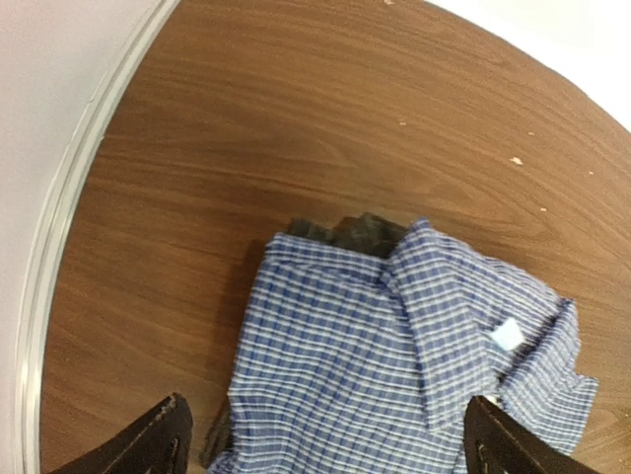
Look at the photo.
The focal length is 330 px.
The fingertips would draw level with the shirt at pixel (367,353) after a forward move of 6 cm.
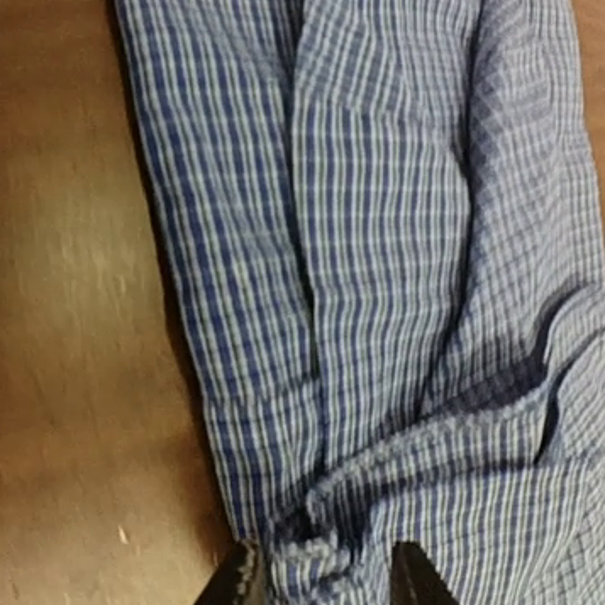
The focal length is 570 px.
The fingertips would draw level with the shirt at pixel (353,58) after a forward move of 14 cm.
